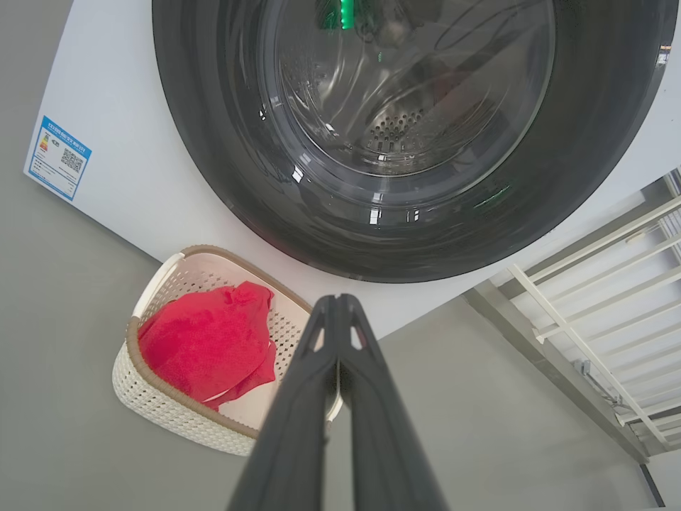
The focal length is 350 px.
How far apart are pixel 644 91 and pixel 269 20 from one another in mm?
384

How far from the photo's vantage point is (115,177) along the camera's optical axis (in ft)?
1.57

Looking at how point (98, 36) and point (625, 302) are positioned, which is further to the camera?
point (625, 302)

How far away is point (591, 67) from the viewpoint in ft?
1.07

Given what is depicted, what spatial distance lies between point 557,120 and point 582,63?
56mm

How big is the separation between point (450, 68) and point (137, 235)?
1.677 feet

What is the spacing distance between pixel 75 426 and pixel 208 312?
211mm

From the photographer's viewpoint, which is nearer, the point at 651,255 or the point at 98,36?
the point at 98,36

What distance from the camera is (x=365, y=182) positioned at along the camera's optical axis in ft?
1.57

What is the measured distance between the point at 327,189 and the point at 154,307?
26.9 cm

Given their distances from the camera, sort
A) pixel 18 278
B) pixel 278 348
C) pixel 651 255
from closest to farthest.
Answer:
pixel 18 278 → pixel 278 348 → pixel 651 255

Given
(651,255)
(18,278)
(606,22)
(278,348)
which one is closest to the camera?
(606,22)

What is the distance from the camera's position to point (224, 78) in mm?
391

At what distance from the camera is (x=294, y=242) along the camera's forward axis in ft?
1.59

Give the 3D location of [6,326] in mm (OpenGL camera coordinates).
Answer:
(-400, -85, -385)

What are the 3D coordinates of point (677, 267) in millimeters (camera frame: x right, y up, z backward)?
(1523, -51, -1485)

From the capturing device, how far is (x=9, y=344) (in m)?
0.38

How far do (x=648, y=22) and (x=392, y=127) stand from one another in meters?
0.26

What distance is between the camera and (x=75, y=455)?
0.37 meters

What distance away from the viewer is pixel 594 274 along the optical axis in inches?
63.51

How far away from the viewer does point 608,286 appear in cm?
161.8

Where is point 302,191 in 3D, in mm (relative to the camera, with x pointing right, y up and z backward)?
(-52, 89, -478)

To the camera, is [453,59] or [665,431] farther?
[665,431]
